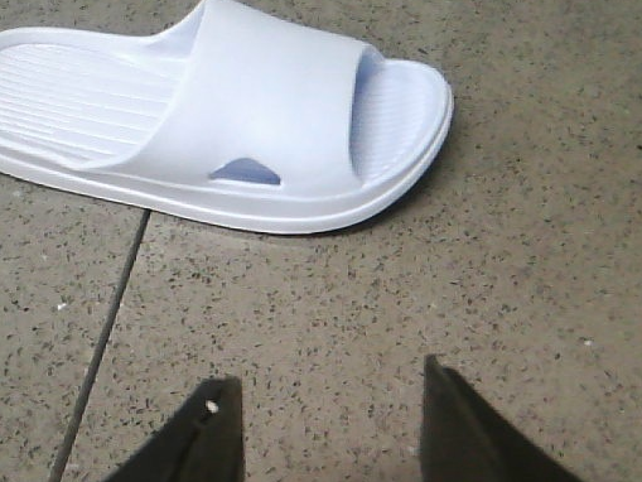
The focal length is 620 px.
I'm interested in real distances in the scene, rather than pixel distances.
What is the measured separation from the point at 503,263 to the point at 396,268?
49 millimetres

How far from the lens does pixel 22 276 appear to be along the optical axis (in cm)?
27.4

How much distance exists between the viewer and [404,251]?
0.28 m

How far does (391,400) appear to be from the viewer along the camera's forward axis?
9.72 inches

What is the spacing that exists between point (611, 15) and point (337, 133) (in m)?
0.22

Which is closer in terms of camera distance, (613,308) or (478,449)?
(478,449)

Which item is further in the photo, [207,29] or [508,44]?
[508,44]

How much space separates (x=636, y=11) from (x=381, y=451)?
31.0 cm

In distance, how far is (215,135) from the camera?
0.857ft

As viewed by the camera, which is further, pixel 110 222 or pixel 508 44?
pixel 508 44

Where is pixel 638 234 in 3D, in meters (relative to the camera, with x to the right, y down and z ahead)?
(0.148, -0.003, 0.293)

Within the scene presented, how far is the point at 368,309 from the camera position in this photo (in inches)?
10.59

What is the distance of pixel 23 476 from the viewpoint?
9.02 inches

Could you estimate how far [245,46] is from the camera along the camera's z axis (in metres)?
0.28

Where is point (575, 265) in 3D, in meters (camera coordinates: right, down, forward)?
(0.115, 0.011, 0.283)

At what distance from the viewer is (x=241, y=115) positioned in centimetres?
26.4

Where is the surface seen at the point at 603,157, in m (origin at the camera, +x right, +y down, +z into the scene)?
(0.143, -0.042, 0.318)

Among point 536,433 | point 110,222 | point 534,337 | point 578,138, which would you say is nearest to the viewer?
point 536,433

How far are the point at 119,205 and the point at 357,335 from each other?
0.13 metres

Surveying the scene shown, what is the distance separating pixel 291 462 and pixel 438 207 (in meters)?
0.14

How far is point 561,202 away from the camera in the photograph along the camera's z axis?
0.990ft

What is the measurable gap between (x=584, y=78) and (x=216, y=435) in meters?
0.32

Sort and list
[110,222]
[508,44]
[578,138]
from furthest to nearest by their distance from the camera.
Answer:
[508,44]
[578,138]
[110,222]
